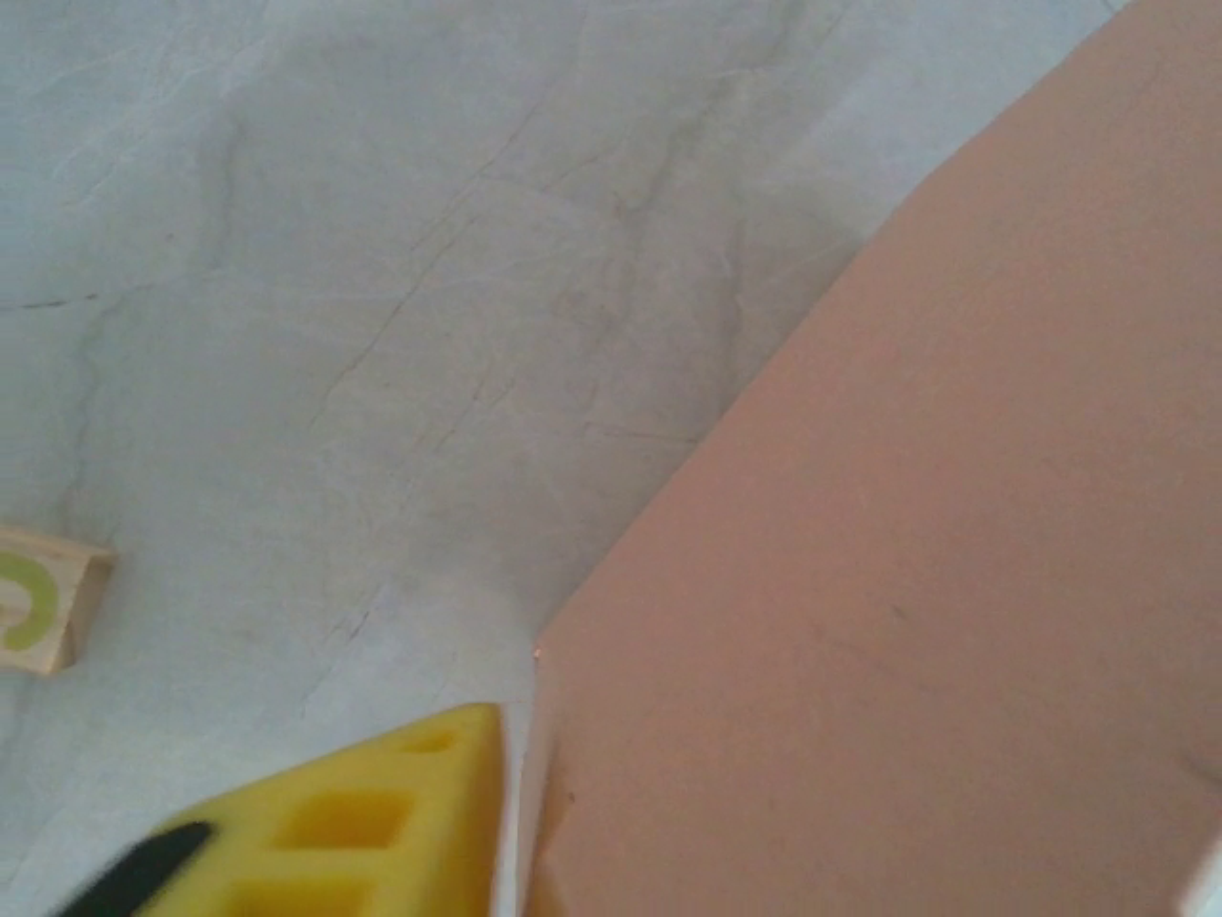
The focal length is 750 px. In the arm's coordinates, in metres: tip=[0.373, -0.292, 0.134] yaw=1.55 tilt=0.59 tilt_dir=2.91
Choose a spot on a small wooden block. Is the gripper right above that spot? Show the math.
Small wooden block: at (52, 577)
Spot straight below the gripper: (546, 643)
Offset right in the image ≈ -0.116 m
Offset up in the image ≈ 0.019 m
Image right, in the arm's axes = (cos(yaw), sin(yaw)) = (cos(1.55), sin(1.55)) = (0.021, 1.000)
Image up, in the arm's axes = (-sin(yaw), cos(yaw)) = (-1.000, 0.021)
Move = offset right * image right + offset up * image up = -0.116 * (0.021, 1.000) + 0.019 * (-1.000, 0.021) = (-0.021, -0.116) m
Goal = tip + move = (0.373, -0.292) + (-0.021, -0.116) = (0.352, -0.408) m
Distance to move = sqrt((-0.021)^2 + (-0.116)^2) = 0.118 m
Lined up (within 0.02 m)? 0.118 >= 0.02, so no
